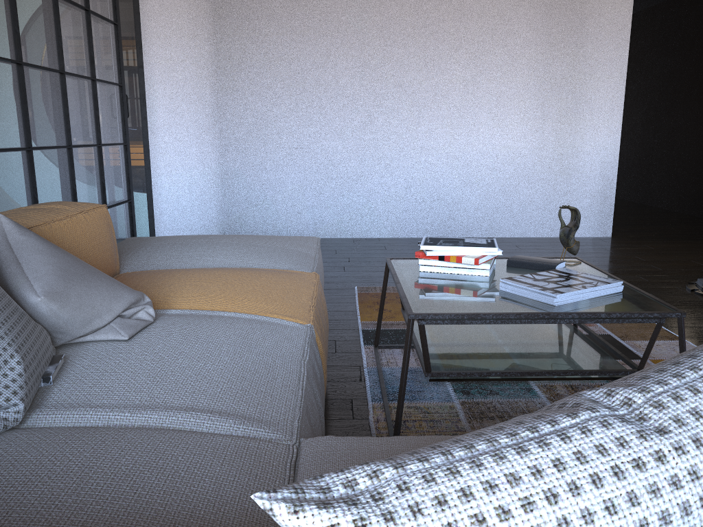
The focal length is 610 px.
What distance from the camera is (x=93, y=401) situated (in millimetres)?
1106

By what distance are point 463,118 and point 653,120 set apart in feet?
12.2

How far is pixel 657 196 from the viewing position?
7416mm

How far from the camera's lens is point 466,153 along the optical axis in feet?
16.8

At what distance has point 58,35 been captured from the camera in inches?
121

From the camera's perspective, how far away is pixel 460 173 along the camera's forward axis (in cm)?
516

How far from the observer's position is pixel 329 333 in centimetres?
276

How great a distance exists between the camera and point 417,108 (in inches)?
198

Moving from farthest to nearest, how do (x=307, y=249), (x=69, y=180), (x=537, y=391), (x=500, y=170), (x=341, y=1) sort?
(x=500, y=170) > (x=341, y=1) > (x=69, y=180) > (x=307, y=249) > (x=537, y=391)

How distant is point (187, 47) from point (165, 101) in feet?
1.53

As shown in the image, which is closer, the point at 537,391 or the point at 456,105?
the point at 537,391

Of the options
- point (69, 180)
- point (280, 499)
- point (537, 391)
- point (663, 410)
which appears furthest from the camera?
point (69, 180)

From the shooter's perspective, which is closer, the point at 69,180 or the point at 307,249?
the point at 307,249

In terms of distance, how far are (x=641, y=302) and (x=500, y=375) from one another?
463mm

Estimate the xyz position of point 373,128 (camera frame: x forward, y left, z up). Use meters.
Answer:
(5.07, -0.19, 1.16)

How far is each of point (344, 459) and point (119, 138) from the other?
351 cm

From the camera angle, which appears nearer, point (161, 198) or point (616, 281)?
point (616, 281)

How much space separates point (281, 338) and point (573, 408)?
46.0 inches

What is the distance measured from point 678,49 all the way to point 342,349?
6.44 meters

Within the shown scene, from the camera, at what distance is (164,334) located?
142 cm

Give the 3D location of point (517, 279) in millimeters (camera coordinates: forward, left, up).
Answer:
(1898, -519, -38)

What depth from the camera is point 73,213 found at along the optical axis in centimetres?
205

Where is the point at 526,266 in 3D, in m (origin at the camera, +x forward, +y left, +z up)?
(2.19, -0.63, 0.00)
